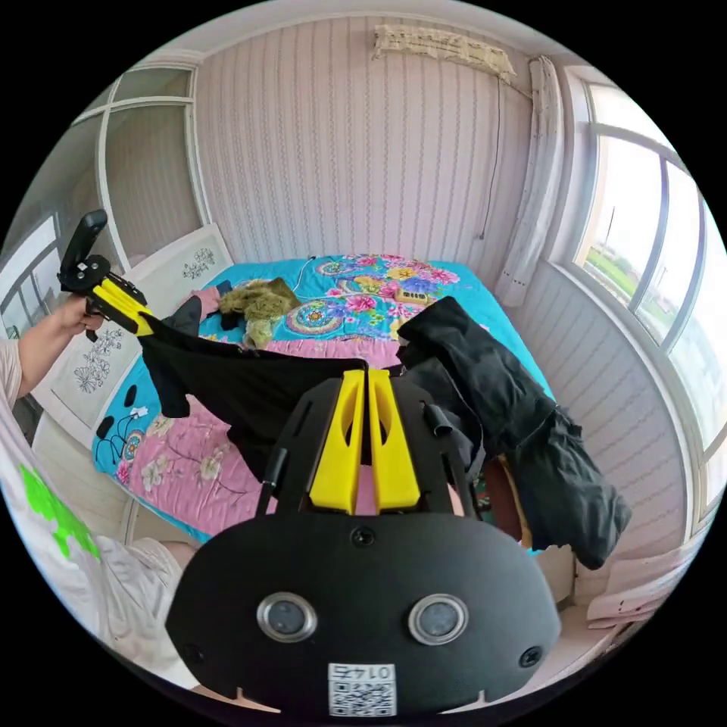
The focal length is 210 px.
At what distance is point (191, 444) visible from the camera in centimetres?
61.4

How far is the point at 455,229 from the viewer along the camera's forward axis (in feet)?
4.839

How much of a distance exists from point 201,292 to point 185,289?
33.0cm

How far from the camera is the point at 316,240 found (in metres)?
1.634

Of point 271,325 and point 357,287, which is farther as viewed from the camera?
point 357,287

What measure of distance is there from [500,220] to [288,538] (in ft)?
7.289

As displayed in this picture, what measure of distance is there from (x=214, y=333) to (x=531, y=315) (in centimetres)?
230.8

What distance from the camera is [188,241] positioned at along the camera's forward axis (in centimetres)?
114.8

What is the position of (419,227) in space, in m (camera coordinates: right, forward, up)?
(0.486, 1.513, 1.197)

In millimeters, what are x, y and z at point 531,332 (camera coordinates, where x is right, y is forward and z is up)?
(1406, 1405, 318)

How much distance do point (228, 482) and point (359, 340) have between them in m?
0.778

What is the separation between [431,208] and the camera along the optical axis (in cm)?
137.9

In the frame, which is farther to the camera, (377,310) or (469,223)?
(469,223)

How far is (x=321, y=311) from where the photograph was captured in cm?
113.6

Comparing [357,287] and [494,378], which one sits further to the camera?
[357,287]

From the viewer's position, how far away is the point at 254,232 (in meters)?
1.541

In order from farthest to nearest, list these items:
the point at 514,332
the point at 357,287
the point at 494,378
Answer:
the point at 357,287 > the point at 514,332 > the point at 494,378

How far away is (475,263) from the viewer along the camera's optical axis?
5.488ft

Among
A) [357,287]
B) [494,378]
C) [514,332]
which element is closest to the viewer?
[494,378]

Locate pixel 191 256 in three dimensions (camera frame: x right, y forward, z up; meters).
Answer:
(-1.338, 1.206, 0.899)

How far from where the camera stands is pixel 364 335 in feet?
3.274

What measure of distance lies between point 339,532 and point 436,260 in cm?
206.8

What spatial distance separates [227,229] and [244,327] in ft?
4.214
